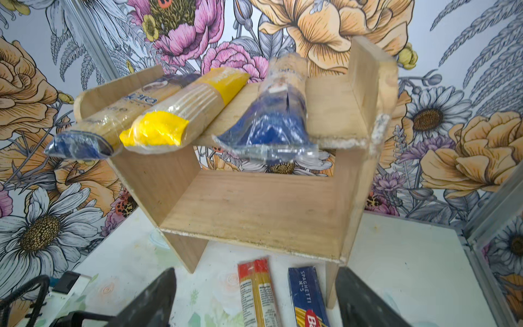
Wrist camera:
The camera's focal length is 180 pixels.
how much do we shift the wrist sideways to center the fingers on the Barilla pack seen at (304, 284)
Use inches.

4.7 inches to the right

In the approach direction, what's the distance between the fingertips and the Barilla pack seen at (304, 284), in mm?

Roughly 222 millimetres

